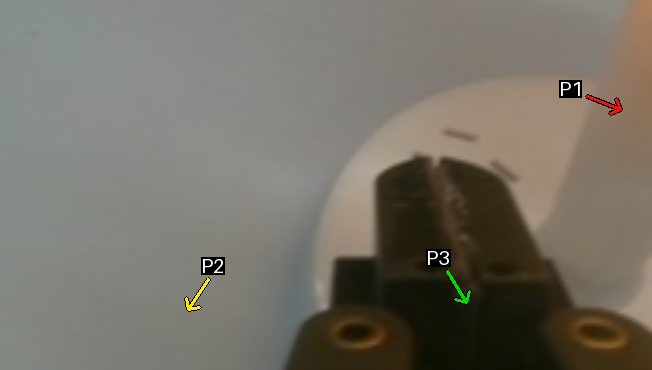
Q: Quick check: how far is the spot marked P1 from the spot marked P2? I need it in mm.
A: 113 millimetres
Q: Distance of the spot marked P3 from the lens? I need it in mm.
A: 66 millimetres
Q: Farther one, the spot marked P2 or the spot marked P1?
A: The spot marked P2
